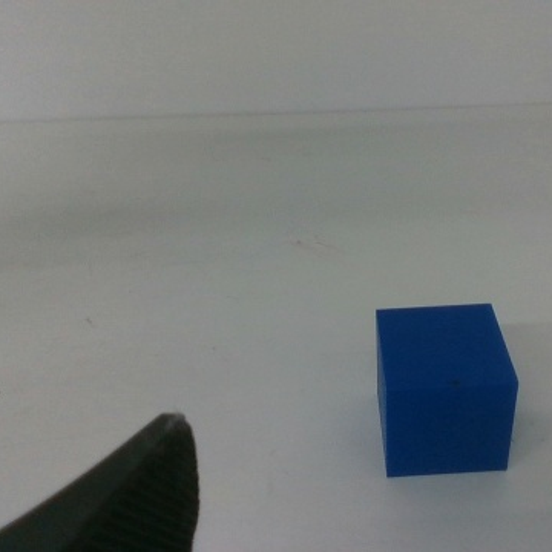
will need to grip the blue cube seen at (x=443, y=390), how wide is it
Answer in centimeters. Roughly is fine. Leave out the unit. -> 5
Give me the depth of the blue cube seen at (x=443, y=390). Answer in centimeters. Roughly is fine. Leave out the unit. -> 26
